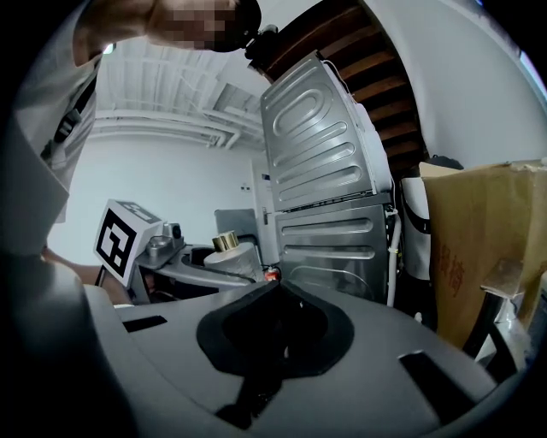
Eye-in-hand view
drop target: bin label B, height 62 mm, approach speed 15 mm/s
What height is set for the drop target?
62 mm

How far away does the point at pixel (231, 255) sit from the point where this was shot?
about 13.0 centimetres

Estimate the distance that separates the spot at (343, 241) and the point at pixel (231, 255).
about 41.0 centimetres

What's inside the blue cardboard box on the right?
The box is brown, not blue; its contents aren't clear.

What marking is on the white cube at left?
It has a black-and-white square fiducial-style marker on its face.

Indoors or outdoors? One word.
Indoors

